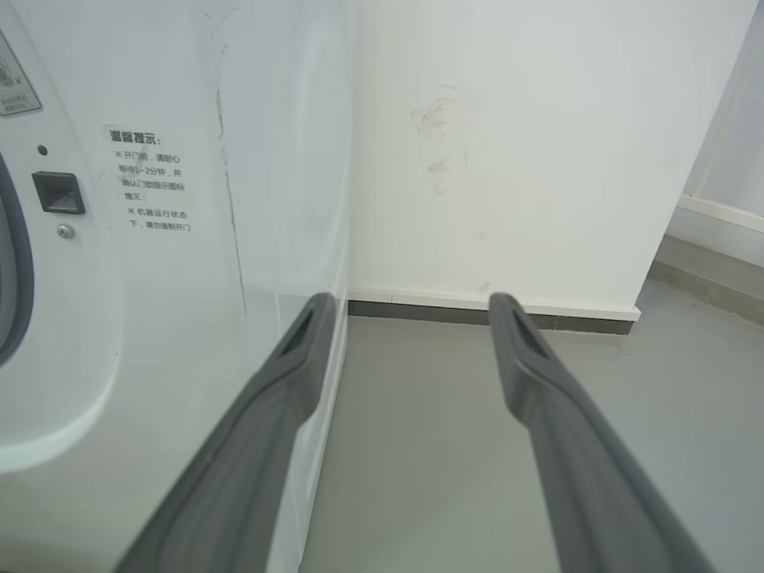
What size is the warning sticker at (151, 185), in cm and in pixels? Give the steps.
True size ~ 4.8 cm
Opposite edges: (143, 130), (158, 230)
Size in the image = sqrt((158 - 143)**2 + (230 - 130)**2) = 101 px
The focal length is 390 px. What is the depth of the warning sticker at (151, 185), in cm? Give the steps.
Distance = focal length * true size / size in the image = 390 * 4.8 / 101 = 18.5 cm
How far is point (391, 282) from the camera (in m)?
0.932
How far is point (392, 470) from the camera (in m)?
0.611
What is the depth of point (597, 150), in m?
0.778
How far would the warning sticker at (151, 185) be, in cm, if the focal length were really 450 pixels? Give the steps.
Distance = focal length * true size / size in the image = 450 * 4.8 / 101 = 21.4 cm
